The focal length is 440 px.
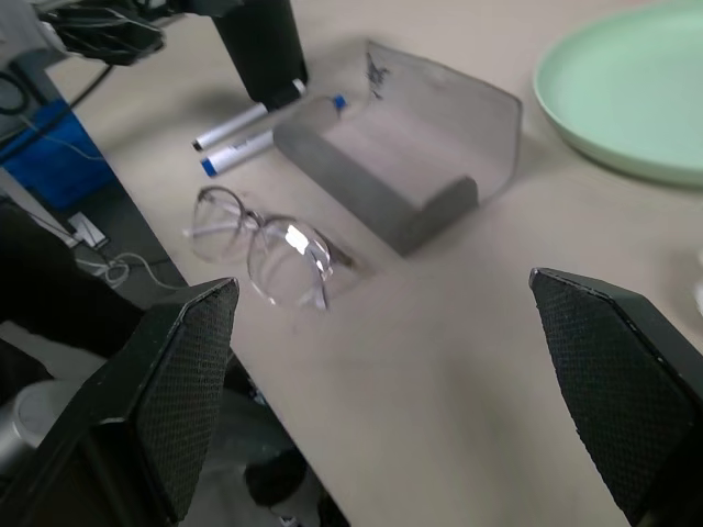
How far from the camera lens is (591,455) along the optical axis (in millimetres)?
77

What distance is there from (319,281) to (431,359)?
0.07 meters

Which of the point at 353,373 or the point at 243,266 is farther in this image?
the point at 243,266

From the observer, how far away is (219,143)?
37.5 cm

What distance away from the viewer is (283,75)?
15.78 inches

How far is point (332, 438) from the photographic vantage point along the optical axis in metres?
0.18

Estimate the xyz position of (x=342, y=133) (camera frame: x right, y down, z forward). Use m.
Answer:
(-0.002, -0.096, 0.320)

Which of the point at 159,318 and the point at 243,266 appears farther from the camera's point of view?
the point at 243,266

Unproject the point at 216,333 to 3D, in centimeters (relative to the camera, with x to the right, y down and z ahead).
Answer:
(-2.6, 1.4, 8.8)

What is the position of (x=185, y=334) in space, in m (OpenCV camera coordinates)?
(-0.026, 0.012, 0.072)

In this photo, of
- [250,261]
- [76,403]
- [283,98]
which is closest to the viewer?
[76,403]

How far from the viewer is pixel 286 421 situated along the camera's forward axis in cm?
18.8

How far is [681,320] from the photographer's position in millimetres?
166

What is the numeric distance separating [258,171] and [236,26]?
14.3 centimetres

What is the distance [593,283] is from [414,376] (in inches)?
4.44

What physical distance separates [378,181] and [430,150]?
0.130ft

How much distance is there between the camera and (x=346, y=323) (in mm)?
212

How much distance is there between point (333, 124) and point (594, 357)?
0.29 m

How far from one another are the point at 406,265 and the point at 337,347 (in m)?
0.06

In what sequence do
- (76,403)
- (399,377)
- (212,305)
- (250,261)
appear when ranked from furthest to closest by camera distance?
1. (250,261)
2. (399,377)
3. (212,305)
4. (76,403)

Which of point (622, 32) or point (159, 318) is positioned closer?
point (159, 318)

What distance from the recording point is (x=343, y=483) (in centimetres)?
16.4

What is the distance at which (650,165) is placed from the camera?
21.5cm
